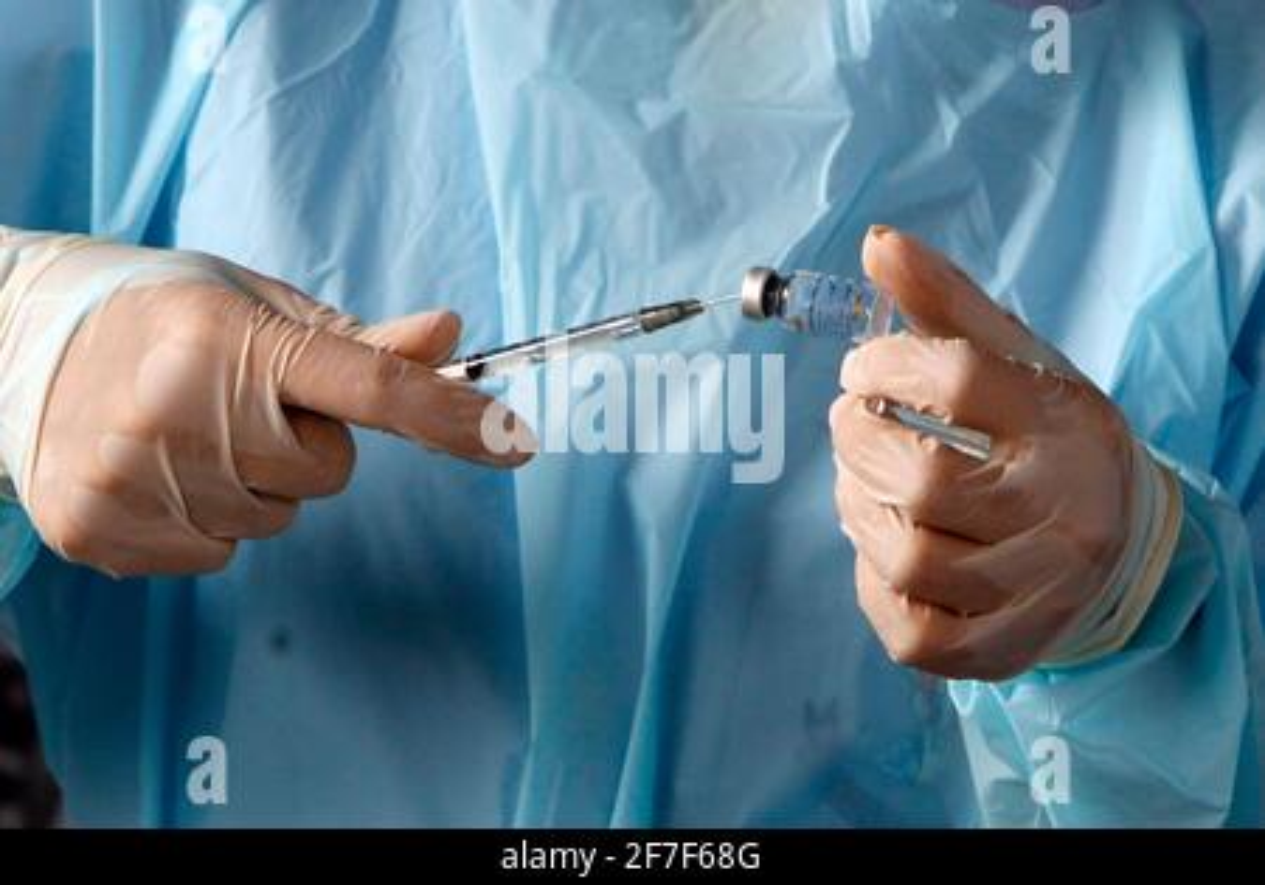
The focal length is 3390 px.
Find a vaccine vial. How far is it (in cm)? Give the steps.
Pixel: (819, 304)
Opposite edges: (743, 290), (895, 318)
Size in pixels = √((895 - 743)² + (318 - 290)²) = 155 px
Physical size ≈ 4.1 cm
Distance from the camera = focal length · physical size / size in pixels = 3390 · 4.1 / 155 = 89.7 cm
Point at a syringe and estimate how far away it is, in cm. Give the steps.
Pixel: (572, 341)
Opposite edges: (442, 375), (706, 304)
Size in pixels = √((706 - 442)² + (375 - 304)²) = 273 px
Physical size ≈ 7.3 cm
Distance from the camera = focal length · physical size / size in pixels = 3390 · 7.3 / 273 = 90.6 cm
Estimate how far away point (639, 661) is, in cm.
94.3
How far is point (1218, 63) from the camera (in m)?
0.967
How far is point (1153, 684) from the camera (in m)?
0.920
